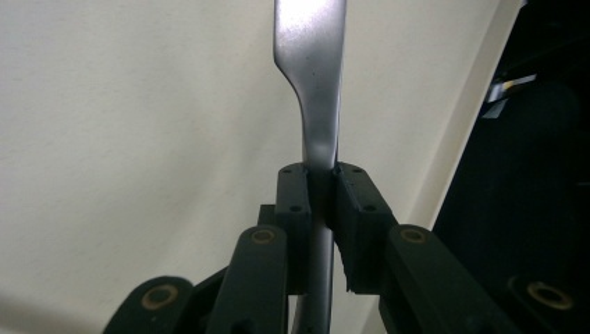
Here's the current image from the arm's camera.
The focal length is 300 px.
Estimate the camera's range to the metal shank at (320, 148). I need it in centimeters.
9.5
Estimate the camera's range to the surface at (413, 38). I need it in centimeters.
19.5
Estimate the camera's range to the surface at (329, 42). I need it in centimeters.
8.8
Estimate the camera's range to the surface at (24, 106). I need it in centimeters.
12.1
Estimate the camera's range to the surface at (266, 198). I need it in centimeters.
16.0
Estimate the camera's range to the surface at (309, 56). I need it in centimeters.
8.9
